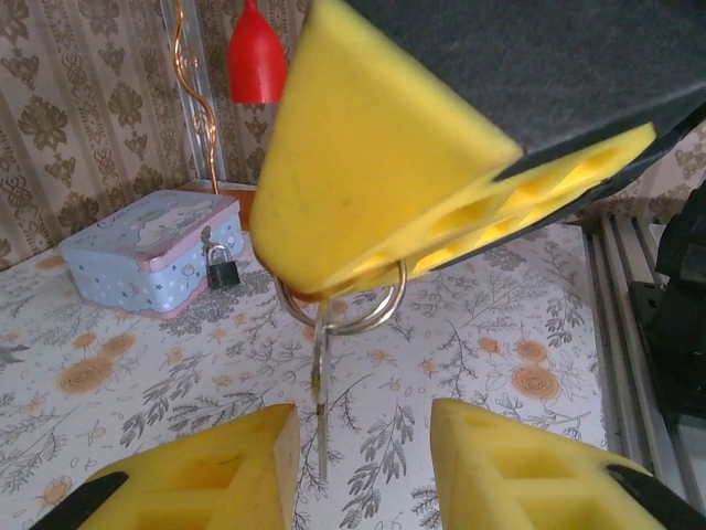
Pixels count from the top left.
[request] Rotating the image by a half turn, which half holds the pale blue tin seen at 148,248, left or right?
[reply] Right.
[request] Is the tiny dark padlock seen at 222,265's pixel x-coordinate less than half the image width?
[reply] Yes.
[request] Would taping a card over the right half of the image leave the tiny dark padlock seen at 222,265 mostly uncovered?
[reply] Yes.
